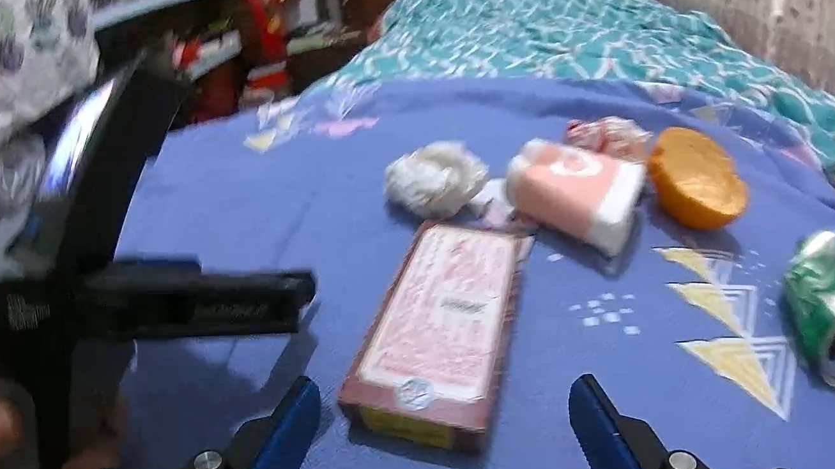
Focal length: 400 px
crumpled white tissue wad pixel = [435, 176]
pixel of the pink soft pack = [579, 189]
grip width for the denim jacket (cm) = denim jacket not visible
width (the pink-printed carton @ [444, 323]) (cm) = 5.9
